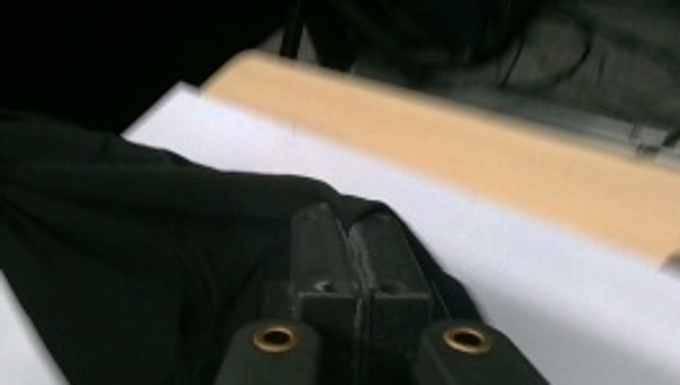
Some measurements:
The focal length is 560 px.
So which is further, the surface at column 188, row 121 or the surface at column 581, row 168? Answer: the surface at column 188, row 121
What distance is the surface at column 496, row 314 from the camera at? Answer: ~0.344 m
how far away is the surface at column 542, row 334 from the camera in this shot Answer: ~0.328 m
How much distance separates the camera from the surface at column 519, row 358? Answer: ~0.069 m
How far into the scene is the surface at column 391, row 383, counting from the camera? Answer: ~0.081 m
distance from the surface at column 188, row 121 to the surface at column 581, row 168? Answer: ~0.375 m
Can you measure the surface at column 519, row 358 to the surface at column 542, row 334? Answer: ~0.282 m
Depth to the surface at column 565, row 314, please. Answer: ~0.332 m
